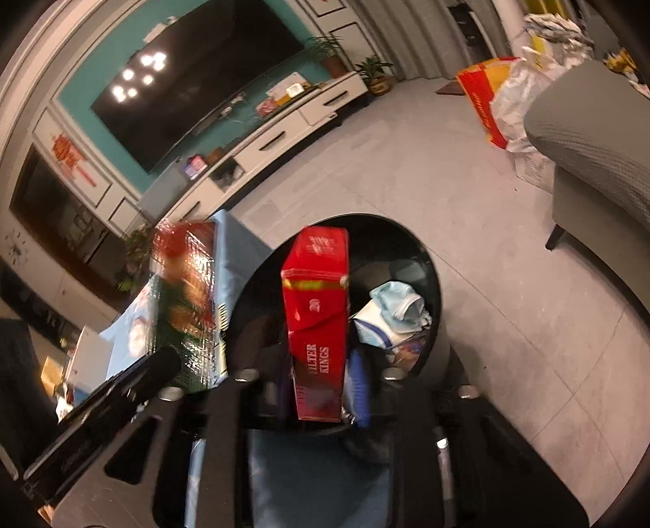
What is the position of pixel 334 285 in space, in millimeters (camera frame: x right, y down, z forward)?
(4, 7, 82)

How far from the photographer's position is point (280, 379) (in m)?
0.08

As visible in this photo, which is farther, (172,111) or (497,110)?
(172,111)

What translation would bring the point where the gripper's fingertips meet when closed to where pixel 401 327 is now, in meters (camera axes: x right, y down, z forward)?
(0.099, 0.042, 0.166)

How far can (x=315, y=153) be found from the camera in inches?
65.31

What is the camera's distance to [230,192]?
1.79 metres

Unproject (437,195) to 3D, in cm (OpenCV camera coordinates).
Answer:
(41.8, -25.0, 81.3)

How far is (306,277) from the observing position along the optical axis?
8.2cm

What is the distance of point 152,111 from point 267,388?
2259 millimetres

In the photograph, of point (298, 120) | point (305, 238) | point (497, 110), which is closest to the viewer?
point (305, 238)

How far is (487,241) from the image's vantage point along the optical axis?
23.46 inches

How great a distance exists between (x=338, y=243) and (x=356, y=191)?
106.2 centimetres

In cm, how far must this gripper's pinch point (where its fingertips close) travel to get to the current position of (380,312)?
21.4

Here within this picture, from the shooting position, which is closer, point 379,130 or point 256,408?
point 256,408

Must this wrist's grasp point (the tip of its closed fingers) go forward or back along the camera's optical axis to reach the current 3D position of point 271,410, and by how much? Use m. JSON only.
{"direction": "back", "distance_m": 0.061}

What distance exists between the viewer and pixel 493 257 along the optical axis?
55.9 cm

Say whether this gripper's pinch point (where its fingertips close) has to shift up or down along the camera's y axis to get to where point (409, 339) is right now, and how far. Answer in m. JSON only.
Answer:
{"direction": "down", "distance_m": 0.057}

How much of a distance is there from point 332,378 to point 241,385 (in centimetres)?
4.3

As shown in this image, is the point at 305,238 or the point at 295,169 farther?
the point at 295,169

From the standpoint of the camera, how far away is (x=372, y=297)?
323mm

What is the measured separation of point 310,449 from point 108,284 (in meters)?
3.45

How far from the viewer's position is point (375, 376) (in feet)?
0.26

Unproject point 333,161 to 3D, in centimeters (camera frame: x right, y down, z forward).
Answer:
(7.3, -61.9, 142.4)

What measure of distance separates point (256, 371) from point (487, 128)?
1.15 meters

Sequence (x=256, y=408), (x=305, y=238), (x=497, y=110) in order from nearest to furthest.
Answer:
(x=256, y=408) < (x=305, y=238) < (x=497, y=110)

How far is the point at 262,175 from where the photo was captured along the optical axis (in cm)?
184.2

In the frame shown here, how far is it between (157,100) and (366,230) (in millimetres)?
2153
